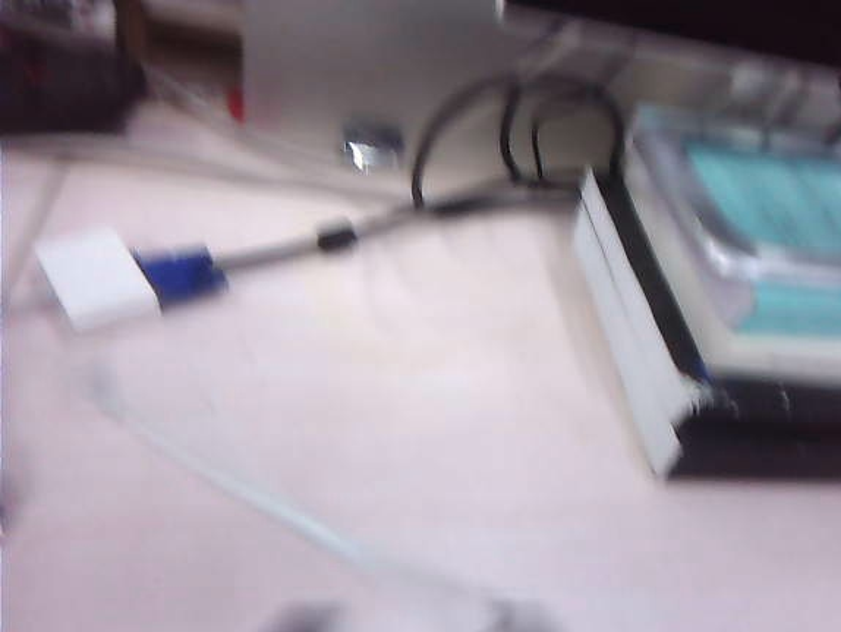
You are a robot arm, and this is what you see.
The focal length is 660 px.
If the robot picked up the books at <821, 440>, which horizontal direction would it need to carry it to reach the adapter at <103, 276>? Left
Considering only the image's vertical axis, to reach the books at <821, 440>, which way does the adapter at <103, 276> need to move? Down
